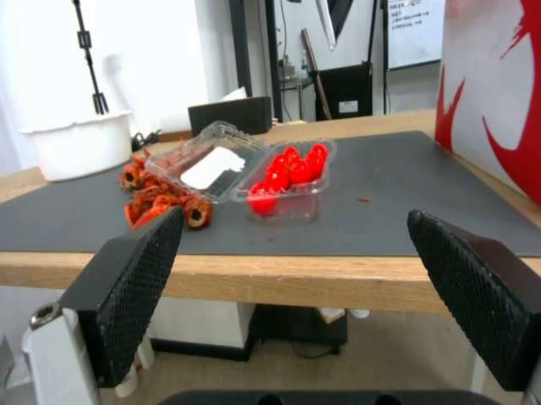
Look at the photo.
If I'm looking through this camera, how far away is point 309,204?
Roughly 28.6cm
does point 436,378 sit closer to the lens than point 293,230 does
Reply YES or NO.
NO
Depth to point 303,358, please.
Roughly 114.9cm
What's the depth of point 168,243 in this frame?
Roughly 10.8cm
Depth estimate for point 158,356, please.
Roughly 126.6cm
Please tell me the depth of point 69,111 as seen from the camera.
Roughly 102.0cm
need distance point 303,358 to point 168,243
Roughly 115.8cm
